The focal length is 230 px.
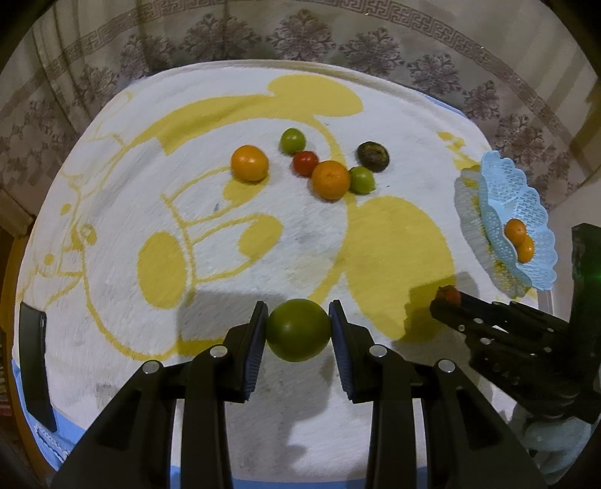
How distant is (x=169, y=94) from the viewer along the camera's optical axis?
272 millimetres

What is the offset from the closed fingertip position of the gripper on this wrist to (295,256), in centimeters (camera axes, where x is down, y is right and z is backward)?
(-2.7, -0.3, -7.9)

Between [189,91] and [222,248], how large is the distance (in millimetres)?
280

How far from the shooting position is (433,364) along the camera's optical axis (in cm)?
18.1

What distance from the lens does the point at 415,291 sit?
0.680ft

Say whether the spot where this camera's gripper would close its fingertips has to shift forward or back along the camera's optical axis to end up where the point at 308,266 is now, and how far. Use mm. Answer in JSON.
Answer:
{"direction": "forward", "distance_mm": 77}

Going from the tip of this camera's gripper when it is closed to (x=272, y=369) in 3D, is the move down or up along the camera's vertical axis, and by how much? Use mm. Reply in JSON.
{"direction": "down", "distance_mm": 65}

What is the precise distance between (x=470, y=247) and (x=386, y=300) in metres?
0.142

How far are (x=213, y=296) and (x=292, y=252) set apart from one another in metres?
0.081

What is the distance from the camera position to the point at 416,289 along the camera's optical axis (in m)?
0.208

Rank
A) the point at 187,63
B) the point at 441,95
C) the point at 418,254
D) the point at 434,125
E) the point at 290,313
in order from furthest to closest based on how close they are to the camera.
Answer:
the point at 441,95
the point at 187,63
the point at 434,125
the point at 418,254
the point at 290,313

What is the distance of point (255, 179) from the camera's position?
0.225m

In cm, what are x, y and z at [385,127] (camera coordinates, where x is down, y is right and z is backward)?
(-17.8, 12.8, -29.0)

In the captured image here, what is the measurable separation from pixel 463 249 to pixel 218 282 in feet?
0.890

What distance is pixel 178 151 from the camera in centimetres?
23.3

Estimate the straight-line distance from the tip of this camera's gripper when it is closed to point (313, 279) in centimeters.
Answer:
7.5

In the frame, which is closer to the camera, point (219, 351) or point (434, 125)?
point (219, 351)

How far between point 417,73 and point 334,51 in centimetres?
19.6

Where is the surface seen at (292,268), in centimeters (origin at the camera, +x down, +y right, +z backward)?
(1.8, -0.5, -20.5)

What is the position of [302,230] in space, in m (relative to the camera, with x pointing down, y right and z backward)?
(-0.017, 0.004, -0.220)

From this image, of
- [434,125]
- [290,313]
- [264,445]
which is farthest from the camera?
[434,125]

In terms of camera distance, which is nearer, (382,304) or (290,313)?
(290,313)

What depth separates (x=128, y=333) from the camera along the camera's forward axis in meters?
0.161

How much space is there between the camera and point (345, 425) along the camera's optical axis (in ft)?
0.513

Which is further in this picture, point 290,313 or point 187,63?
point 187,63

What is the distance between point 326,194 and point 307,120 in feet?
0.424

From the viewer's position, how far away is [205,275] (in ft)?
0.632
